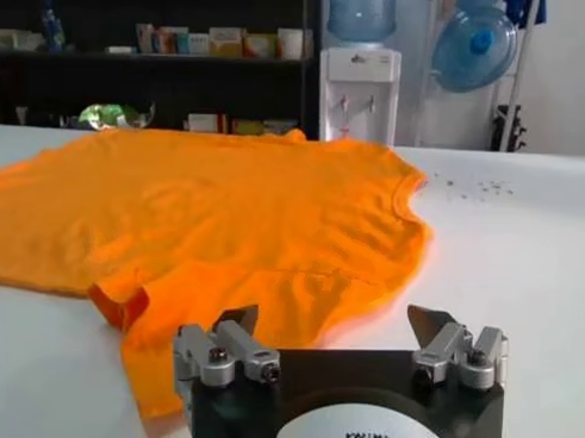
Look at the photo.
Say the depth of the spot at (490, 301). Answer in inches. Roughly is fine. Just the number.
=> 11
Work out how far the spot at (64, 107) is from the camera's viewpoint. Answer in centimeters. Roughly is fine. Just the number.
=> 214
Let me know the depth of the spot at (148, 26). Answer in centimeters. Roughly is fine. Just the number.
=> 184
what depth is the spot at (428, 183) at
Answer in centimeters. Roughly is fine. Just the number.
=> 48
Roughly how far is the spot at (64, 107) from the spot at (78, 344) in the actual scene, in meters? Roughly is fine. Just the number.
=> 2.27
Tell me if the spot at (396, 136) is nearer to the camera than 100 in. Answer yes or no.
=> Yes
